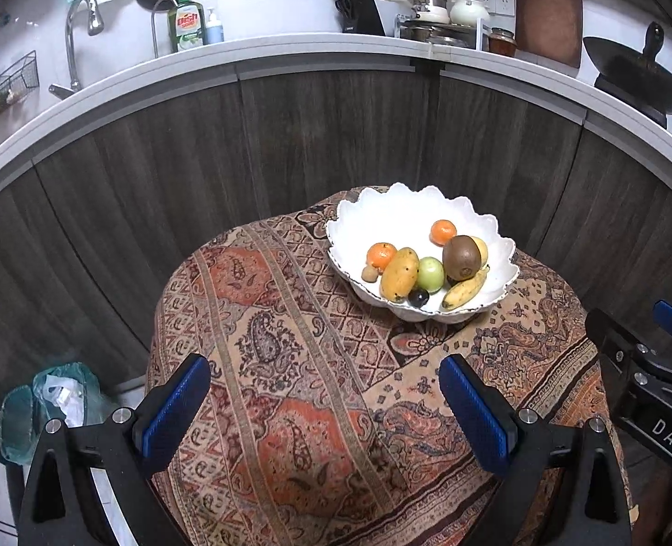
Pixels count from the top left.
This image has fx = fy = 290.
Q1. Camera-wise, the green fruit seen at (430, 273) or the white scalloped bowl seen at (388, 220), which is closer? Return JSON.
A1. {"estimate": "green fruit"}

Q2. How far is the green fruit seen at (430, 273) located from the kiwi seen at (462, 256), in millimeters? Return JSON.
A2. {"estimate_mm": 49}

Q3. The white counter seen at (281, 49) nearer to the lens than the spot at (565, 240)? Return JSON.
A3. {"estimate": true}

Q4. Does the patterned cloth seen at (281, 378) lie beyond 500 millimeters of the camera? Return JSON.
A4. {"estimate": false}

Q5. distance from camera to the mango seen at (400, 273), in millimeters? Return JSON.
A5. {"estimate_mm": 349}

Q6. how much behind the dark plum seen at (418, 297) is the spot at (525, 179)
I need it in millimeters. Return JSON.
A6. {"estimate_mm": 92}

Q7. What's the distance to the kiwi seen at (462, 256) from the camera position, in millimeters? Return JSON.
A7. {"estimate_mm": 338}

